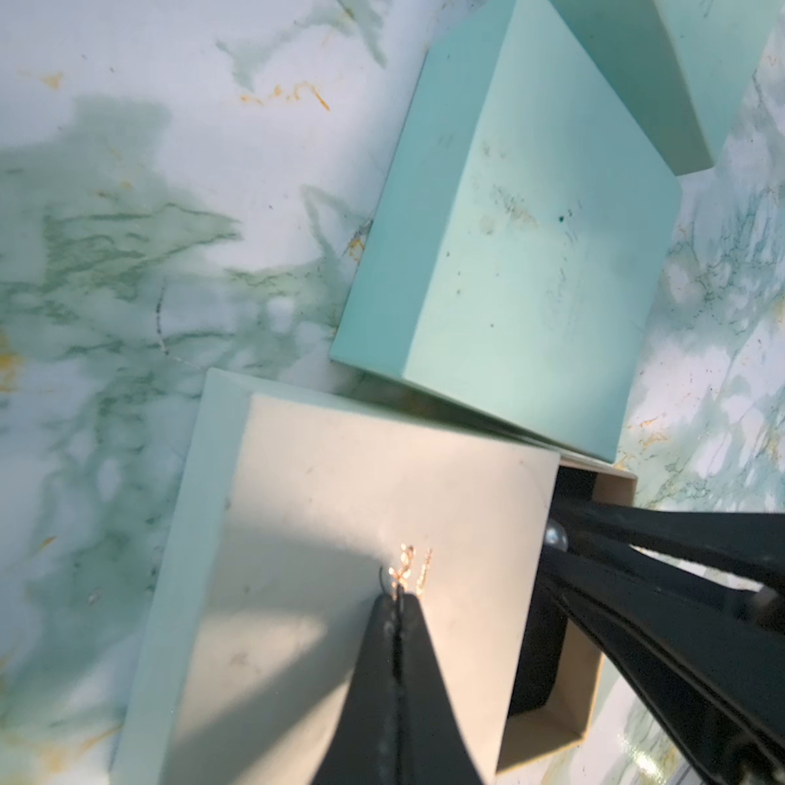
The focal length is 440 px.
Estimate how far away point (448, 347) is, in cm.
9.8
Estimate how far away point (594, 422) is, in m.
0.134
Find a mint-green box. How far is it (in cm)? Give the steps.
Position in the image: (521, 233)
Edges: (471, 408), (586, 54)
Span in pixels = sqrt((586 - 471)^2 + (408 - 54)^2) = 372 px
Physical span: about 9.1 cm
Distance from the camera = focal length * physical span / span in pixels = 440 * 9.1 / 372 = 10.8 cm
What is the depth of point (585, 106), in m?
0.117
